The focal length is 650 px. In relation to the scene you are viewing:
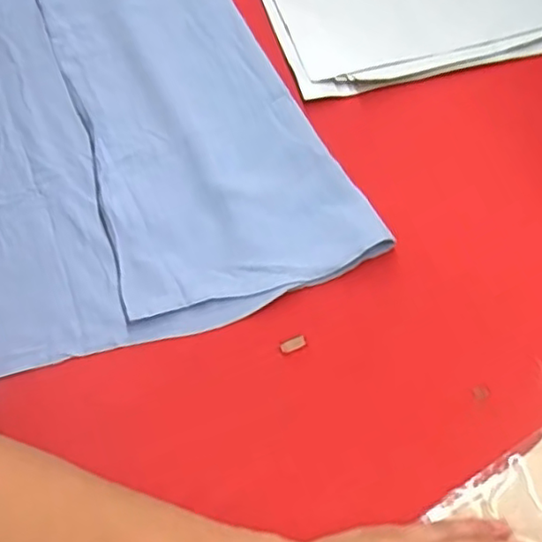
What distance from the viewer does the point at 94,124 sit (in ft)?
1.71

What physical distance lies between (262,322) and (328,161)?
144 millimetres

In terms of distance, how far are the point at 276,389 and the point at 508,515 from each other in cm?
15.1

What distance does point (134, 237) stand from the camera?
1.556 ft

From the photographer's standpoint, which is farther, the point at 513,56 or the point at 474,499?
the point at 513,56

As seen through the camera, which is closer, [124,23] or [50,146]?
[50,146]

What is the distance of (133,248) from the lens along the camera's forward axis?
471 millimetres

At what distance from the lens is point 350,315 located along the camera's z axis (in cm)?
45.3

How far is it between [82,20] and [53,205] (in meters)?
0.21

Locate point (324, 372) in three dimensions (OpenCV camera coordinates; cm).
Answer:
(3.5, 6.7, 43.8)

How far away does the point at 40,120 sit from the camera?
533mm

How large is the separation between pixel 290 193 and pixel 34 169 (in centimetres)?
20.9

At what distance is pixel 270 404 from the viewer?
429 millimetres

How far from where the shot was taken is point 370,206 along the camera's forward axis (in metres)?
0.49

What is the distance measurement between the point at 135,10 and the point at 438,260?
1.200 feet

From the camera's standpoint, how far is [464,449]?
0.41m

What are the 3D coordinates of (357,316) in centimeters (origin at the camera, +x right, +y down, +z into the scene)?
(6.0, 3.1, 45.3)

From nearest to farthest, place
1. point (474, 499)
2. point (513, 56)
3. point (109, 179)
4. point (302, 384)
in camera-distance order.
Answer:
1. point (474, 499)
2. point (302, 384)
3. point (109, 179)
4. point (513, 56)

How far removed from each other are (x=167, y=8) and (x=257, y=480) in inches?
17.08

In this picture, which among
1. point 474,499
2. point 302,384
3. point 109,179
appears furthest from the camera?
point 109,179

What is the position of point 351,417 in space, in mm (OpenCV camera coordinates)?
(51, 93, 425)

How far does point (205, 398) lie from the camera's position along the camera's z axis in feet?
1.40

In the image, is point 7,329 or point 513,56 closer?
point 7,329
